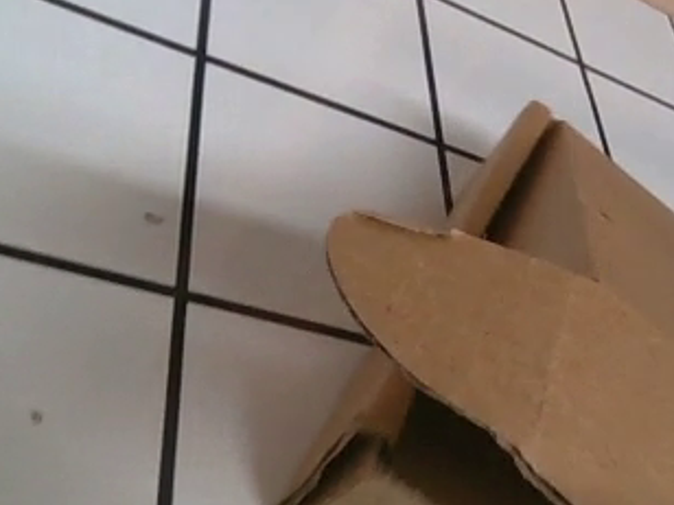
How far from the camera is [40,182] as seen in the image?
0.794ft

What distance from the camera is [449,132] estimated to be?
0.350 meters

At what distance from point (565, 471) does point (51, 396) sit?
133 millimetres

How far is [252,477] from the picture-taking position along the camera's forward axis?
0.222 metres

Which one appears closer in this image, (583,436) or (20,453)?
(583,436)

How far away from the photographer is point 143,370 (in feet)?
0.736

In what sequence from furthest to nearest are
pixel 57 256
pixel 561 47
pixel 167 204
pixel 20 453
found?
1. pixel 561 47
2. pixel 167 204
3. pixel 57 256
4. pixel 20 453

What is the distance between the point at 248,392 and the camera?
236 mm

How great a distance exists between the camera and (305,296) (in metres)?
0.264

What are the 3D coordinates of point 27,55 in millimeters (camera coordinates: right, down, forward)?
(-93, -59, 265)

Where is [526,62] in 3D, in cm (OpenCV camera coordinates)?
(9.1, -9.1, 41.4)

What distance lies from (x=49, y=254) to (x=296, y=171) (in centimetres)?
9.3

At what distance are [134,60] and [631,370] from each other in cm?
20.4

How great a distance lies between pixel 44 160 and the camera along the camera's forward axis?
24.6 cm

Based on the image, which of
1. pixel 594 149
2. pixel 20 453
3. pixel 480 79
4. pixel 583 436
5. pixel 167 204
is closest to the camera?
pixel 583 436

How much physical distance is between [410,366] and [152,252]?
137 millimetres

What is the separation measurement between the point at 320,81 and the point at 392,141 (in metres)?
0.035

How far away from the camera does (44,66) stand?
266mm

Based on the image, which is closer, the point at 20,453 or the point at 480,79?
the point at 20,453

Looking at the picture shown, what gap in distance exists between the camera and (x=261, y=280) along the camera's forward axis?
260 mm

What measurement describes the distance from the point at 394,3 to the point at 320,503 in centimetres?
24.6

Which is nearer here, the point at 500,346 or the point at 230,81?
the point at 500,346

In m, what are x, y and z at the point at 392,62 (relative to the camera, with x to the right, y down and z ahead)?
(0.023, -0.078, 0.359)
